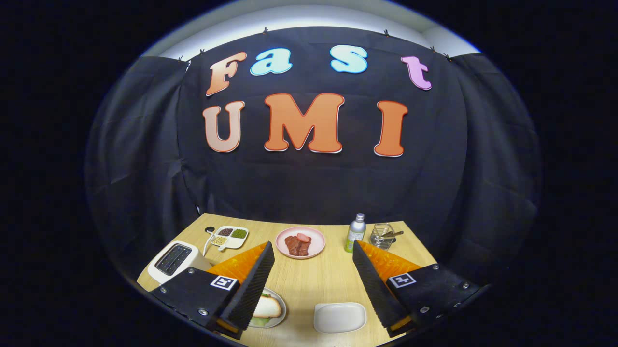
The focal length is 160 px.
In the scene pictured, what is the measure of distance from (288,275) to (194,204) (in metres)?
0.945

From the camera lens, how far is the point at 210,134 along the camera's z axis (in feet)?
2.522

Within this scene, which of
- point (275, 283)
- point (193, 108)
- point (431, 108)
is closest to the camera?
point (275, 283)

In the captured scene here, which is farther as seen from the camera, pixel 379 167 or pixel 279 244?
pixel 379 167

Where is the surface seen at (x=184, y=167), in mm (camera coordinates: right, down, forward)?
(-887, -100, 819)

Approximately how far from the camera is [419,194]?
2.367ft

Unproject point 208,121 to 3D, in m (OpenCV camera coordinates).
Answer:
(-0.628, -0.404, 0.739)

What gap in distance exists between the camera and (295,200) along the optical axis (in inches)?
32.79

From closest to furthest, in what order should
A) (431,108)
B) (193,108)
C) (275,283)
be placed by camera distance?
(275,283) < (431,108) < (193,108)

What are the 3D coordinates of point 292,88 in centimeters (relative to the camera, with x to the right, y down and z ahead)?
(-9.8, -50.5, 63.5)

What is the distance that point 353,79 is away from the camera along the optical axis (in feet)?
1.919

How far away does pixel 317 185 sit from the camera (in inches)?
30.98

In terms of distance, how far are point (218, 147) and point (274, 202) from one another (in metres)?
0.498

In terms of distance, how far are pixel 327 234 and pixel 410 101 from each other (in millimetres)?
850

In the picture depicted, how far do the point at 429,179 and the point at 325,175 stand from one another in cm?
57.3

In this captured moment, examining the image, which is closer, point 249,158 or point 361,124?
point 361,124

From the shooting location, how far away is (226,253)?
0.501 meters

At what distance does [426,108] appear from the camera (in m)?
0.571

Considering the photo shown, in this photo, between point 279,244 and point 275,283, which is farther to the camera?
point 279,244

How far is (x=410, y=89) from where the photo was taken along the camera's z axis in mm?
553

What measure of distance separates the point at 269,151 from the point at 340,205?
1.583 feet

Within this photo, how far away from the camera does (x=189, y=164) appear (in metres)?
0.826

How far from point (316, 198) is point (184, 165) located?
92.7 centimetres
